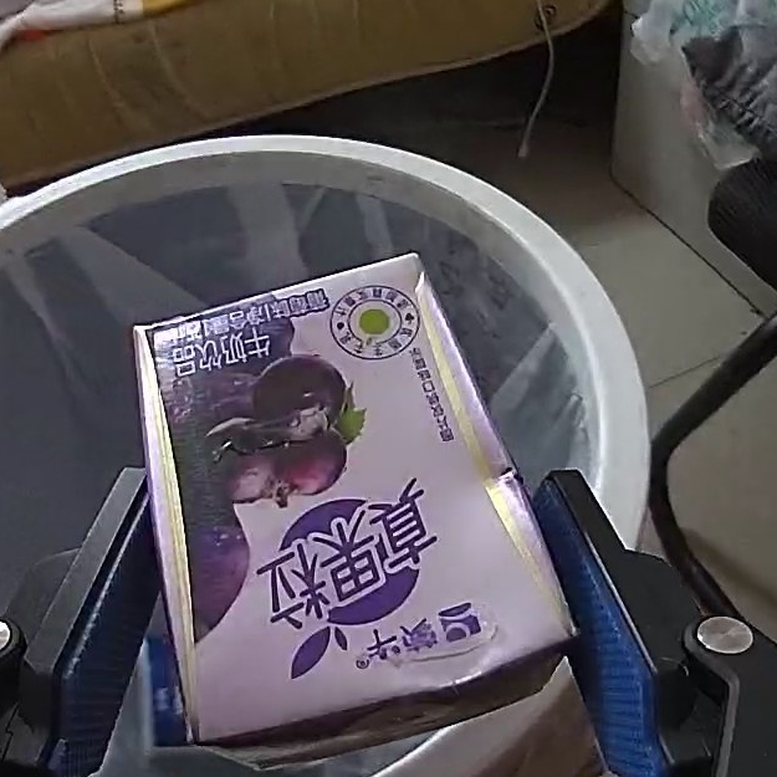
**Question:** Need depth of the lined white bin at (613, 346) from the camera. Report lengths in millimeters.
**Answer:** around 180 mm

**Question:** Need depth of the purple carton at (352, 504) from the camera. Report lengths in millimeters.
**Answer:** around 99 mm

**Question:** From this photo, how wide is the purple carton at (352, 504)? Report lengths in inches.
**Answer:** around 1.9 in

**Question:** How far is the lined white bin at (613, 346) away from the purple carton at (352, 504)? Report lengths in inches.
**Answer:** around 4.1 in

